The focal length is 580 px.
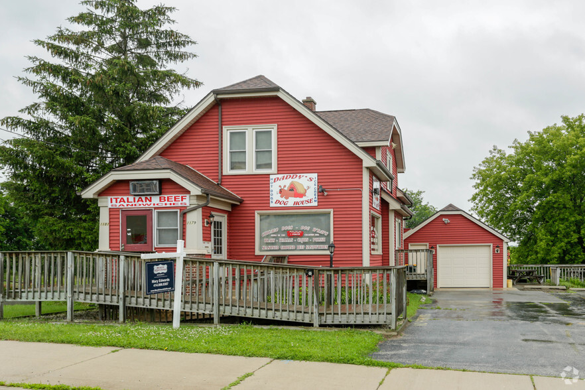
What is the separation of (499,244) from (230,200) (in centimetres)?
1719

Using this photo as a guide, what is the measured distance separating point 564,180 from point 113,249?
1284 inches

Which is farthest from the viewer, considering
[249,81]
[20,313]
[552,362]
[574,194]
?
[574,194]

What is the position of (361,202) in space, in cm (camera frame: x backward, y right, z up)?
(-1692, 203, -22)

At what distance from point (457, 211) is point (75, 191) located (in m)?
18.1

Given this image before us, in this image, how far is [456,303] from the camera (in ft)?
58.4

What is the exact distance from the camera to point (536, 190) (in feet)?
127

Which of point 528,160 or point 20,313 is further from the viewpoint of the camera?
point 528,160

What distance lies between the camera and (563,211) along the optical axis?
37312 mm

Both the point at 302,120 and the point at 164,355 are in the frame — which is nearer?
the point at 164,355

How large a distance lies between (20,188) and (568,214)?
31.8 m

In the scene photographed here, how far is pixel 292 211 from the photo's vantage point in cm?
1731

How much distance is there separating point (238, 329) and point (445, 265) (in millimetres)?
20824

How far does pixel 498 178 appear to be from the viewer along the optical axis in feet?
137

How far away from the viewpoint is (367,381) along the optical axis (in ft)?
22.7

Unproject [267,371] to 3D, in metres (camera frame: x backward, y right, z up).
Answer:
(-7.42, -0.32, -2.27)

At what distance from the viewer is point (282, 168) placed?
17516 mm

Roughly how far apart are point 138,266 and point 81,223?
533 inches

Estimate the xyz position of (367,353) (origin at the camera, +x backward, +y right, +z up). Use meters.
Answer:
(-8.49, 1.10, -2.33)

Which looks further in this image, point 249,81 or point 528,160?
point 528,160

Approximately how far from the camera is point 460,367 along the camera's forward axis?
301 inches

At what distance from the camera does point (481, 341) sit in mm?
9672

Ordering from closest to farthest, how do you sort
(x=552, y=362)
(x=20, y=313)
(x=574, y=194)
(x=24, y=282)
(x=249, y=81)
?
(x=552, y=362), (x=24, y=282), (x=20, y=313), (x=249, y=81), (x=574, y=194)
